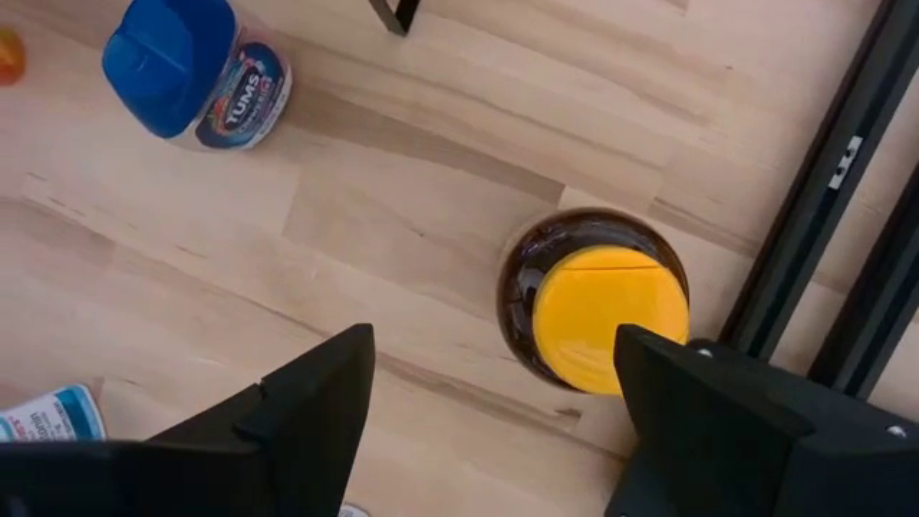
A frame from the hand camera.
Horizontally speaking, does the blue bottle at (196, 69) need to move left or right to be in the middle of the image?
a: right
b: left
a: right
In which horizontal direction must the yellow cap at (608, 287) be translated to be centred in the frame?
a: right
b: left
b: left
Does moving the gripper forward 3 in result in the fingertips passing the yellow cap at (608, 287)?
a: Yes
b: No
a: Yes
